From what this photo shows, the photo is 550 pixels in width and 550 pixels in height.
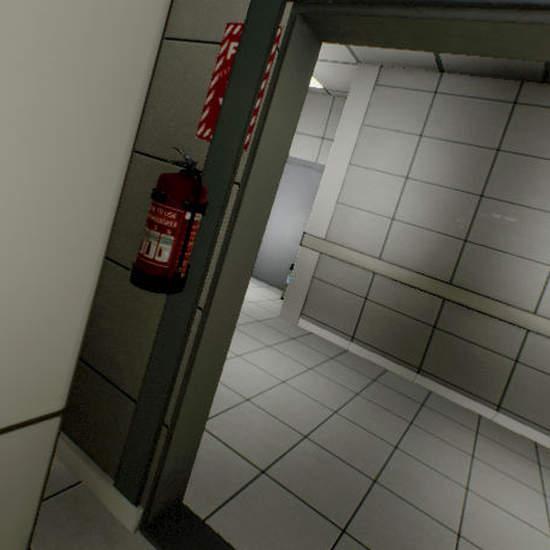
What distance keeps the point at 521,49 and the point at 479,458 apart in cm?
296

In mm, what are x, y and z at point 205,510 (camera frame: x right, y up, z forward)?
(-302, -1056, 1840)

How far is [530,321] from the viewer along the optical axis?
3.48 metres

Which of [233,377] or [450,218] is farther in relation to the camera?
[450,218]

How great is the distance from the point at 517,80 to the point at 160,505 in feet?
14.7

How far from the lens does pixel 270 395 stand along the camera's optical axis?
118 inches

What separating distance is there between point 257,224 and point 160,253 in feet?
1.26

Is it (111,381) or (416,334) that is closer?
(111,381)

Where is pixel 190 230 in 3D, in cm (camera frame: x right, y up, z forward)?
(-28, 15, 132)

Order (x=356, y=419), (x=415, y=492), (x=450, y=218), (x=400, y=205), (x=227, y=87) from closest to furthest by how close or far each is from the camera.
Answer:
(x=227, y=87)
(x=415, y=492)
(x=356, y=419)
(x=450, y=218)
(x=400, y=205)

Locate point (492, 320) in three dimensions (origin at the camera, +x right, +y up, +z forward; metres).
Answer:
(2.20, -0.45, 3.71)

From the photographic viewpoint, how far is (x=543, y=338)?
3.47 meters

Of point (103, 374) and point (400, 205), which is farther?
point (400, 205)

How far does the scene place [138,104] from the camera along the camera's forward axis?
103cm

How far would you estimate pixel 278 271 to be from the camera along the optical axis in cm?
651

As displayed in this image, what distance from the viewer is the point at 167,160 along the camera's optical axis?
1582 millimetres

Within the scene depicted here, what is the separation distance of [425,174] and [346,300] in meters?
1.70

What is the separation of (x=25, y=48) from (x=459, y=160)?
3.99 metres

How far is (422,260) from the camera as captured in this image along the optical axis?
13.3ft

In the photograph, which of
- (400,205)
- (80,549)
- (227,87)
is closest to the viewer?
(227,87)

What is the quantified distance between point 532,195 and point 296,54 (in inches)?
128

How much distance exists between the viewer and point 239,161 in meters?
1.38

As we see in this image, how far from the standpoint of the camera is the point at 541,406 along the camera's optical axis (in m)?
3.50
